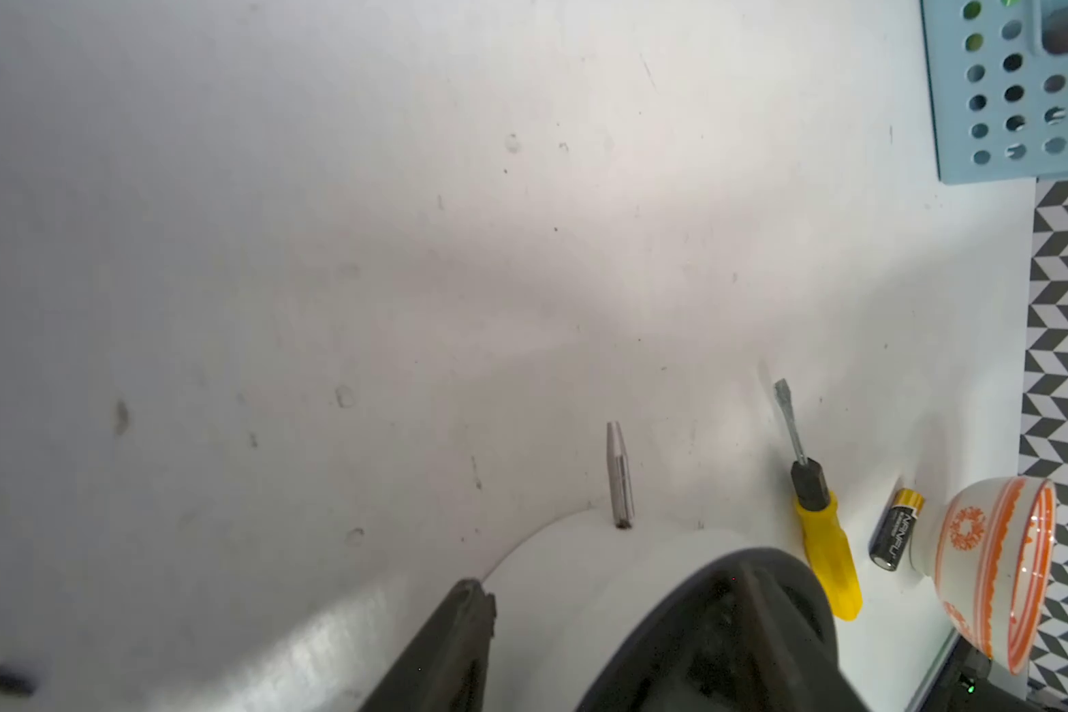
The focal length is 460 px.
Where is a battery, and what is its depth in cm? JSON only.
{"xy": [898, 530], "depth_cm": 28.9}
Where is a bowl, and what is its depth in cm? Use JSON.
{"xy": [991, 560], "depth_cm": 25.0}
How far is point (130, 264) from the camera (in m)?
0.083
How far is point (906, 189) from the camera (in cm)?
27.8
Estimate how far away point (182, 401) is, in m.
0.088
